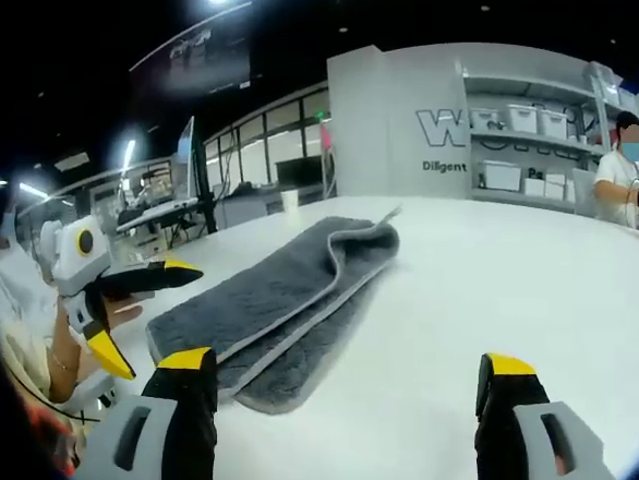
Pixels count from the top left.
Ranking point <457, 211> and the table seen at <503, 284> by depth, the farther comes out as point <457, 211>.
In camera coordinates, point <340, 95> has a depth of 2558 mm.
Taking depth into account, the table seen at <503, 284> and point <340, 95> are 3035 mm apart.
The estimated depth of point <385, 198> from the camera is 1062 mm.
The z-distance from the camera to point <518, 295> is 195 mm.
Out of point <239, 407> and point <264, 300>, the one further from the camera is point <264, 300>.
